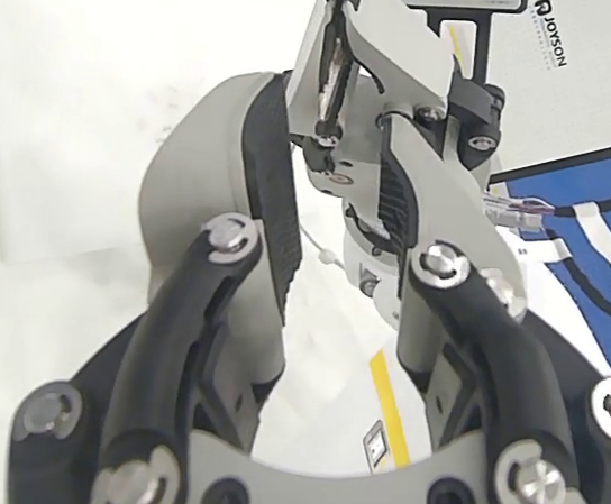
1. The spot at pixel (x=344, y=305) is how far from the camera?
It's 0.552 m away.
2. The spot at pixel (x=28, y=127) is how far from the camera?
It's 0.292 m away.
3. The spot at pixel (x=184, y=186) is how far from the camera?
It's 0.099 m away.
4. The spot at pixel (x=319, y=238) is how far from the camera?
It's 0.523 m away.
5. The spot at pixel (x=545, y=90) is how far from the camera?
It's 2.879 m away.
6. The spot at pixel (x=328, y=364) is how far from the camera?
It's 0.522 m away.
